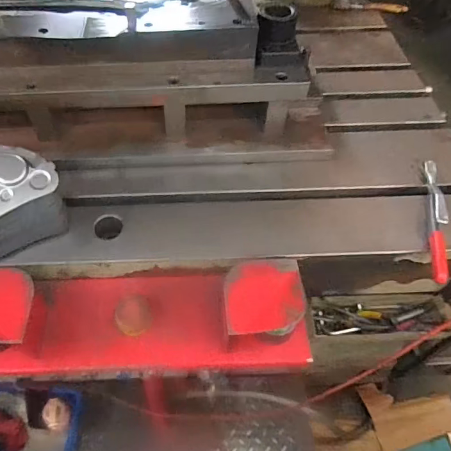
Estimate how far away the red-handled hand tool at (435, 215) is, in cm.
68.6
